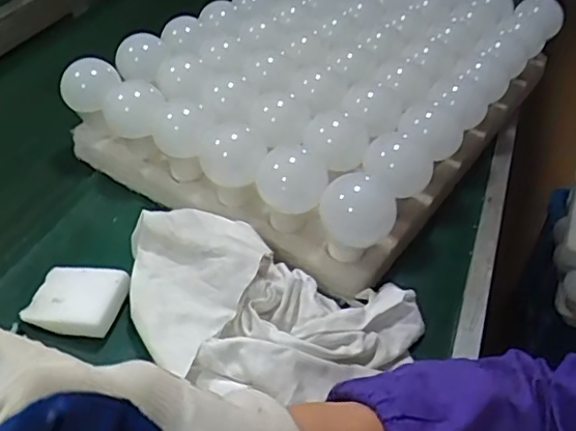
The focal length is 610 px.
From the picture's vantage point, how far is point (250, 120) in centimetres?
59.5

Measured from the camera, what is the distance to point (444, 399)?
321 millimetres

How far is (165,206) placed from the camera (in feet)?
2.028

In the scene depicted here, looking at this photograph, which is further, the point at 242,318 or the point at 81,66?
the point at 81,66

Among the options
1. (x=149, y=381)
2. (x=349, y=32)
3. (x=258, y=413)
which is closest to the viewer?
(x=149, y=381)

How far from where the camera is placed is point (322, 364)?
1.483ft

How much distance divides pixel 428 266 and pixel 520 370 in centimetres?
23.2

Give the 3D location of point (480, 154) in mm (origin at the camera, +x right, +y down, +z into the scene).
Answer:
(215, -68, 693)

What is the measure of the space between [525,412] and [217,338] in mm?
226

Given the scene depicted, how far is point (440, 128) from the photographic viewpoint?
0.601 m

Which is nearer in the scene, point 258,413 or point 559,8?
point 258,413

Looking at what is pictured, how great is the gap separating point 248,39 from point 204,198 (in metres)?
0.241

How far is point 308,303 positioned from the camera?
1.645 feet

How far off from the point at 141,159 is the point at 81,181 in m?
0.087

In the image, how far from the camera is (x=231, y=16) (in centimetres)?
75.3

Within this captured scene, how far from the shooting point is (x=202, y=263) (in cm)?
49.5

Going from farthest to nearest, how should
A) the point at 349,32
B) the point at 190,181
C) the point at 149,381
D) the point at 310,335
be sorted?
the point at 349,32
the point at 190,181
the point at 310,335
the point at 149,381

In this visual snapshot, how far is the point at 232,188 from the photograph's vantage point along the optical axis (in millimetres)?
561

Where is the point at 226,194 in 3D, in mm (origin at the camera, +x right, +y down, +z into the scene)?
(-58, -20, 577)

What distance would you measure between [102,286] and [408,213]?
0.921 feet

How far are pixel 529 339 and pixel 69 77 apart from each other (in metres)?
0.977

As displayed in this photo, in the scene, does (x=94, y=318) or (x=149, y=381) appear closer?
(x=149, y=381)

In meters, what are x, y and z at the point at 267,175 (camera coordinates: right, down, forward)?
(-0.017, -0.034, 0.527)
